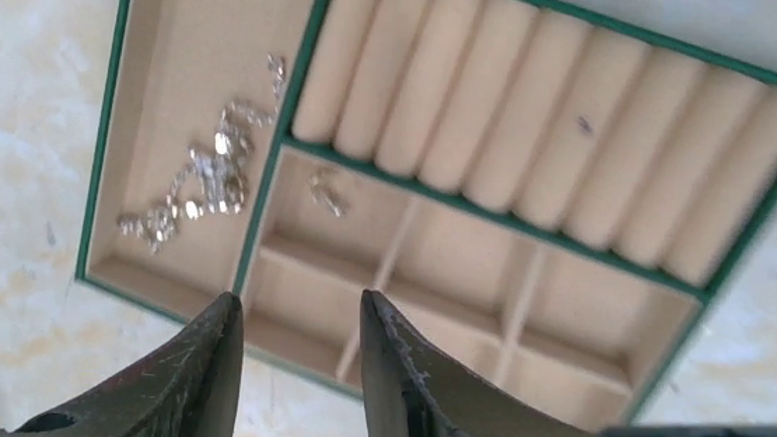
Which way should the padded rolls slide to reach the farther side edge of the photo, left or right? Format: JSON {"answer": "left"}
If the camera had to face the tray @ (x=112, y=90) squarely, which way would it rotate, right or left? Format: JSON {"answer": "left"}
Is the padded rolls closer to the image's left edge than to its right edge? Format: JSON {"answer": "no"}
